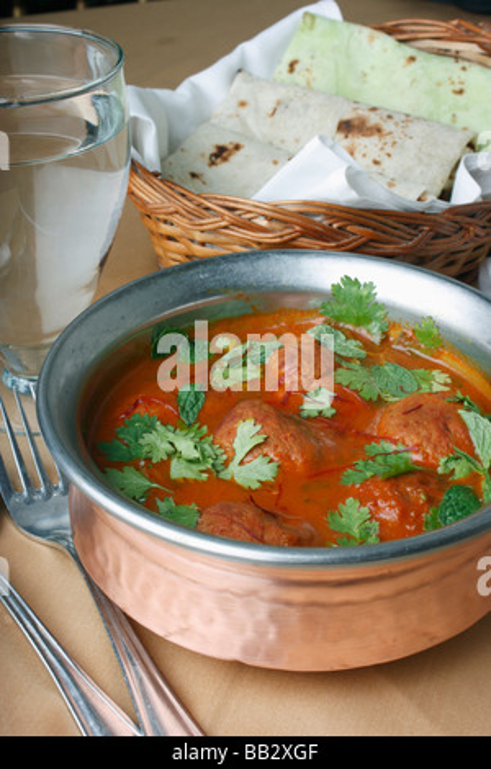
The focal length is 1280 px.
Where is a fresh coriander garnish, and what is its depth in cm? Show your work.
Position in the image: (166, 447)
Endpoints: (100, 444), (223, 458)
Apparent span = sqrt((223 - 100)**2 + (458 - 444)**2) = 124 px
Physical span ~ 4.7 cm
Distance from the camera = focal length * physical span / apparent span = 1280 * 4.7 / 124 = 48.5 cm
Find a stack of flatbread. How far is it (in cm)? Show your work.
Position in the image: (306, 116)
Endpoints: (185, 139), (473, 133)
Apparent span = sqrt((473 - 185)**2 + (139 - 133)**2) = 288 px
Physical span ~ 15.4 cm
Distance from the camera = focal length * physical span / apparent span = 1280 * 15.4 / 288 = 68.4 cm
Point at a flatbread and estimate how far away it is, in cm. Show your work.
Position in the image: (347, 128)
Endpoints: (226, 98), (455, 164)
Apparent span = sqrt((455 - 226)**2 + (164 - 98)**2) = 238 px
Physical span ~ 12.9 cm
Distance from the camera = focal length * physical span / apparent span = 1280 * 12.9 / 238 = 69.4 cm
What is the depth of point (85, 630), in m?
0.461
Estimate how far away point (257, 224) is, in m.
0.568
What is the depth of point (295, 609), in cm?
42.2
